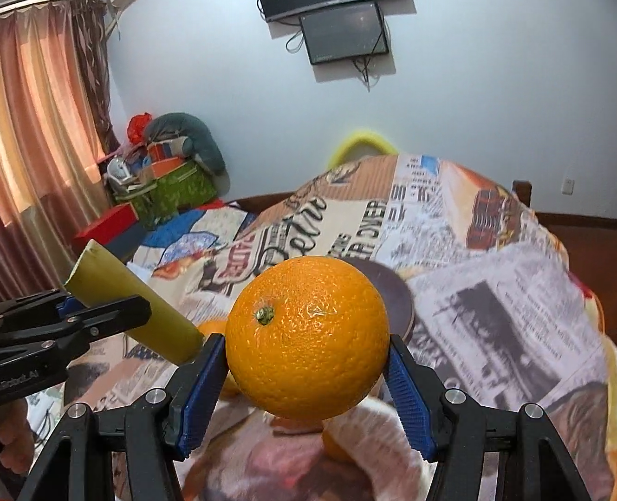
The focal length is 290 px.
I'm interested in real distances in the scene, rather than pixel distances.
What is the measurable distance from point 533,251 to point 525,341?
0.198 meters

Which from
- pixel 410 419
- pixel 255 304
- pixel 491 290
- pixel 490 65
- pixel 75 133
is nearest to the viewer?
pixel 410 419

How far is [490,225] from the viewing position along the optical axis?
1.458 feet

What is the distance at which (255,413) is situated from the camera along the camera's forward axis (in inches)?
9.17

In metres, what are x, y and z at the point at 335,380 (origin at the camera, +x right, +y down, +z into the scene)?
(0.009, 0.040, 0.082)

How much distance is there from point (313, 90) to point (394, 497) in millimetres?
1595

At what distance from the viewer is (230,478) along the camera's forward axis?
173 mm

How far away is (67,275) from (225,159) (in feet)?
4.219

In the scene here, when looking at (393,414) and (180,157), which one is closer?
(393,414)

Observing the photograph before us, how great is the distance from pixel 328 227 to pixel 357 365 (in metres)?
0.473

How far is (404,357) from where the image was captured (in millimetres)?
90

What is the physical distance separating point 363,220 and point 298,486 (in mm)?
462

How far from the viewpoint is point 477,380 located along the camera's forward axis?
212 millimetres

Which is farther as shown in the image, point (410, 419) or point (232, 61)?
point (232, 61)

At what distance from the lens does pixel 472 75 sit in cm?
105.5

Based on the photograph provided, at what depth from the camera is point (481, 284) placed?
31.9cm

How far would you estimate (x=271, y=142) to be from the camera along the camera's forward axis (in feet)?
5.251

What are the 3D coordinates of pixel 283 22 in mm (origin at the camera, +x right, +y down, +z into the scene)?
(-121, -1210, 1165)

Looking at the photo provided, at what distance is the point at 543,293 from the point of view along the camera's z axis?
282mm

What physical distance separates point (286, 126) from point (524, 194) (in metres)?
1.251

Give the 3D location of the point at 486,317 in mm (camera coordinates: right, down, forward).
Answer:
(204, 73, 276)

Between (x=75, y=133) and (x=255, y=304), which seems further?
(x=75, y=133)

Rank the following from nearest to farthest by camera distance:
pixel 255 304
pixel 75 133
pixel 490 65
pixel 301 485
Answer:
pixel 255 304 → pixel 301 485 → pixel 490 65 → pixel 75 133
